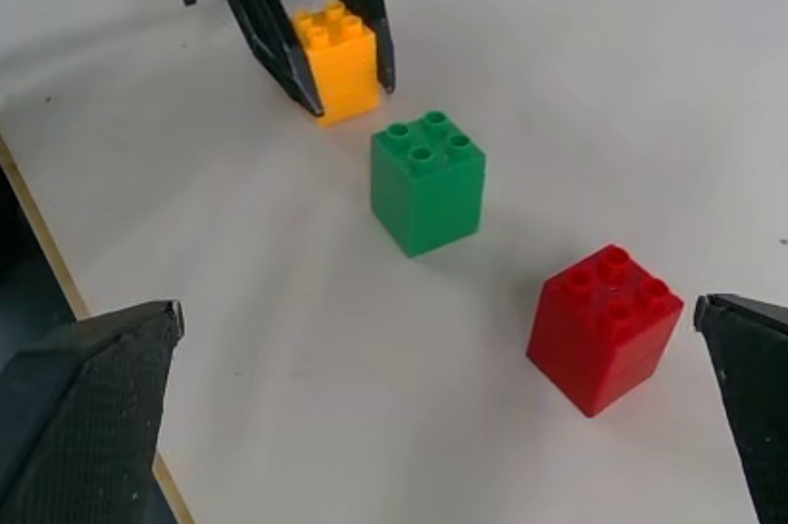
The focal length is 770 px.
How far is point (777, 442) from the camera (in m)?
0.084
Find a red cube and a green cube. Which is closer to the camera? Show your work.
Red cube: at (604, 321), depth ≈ 22.4 cm
Green cube: at (429, 169), depth ≈ 27.2 cm
Comparison: 22.4 < 27.2
Closer: red cube
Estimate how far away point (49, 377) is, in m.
0.071
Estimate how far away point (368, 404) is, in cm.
24.9
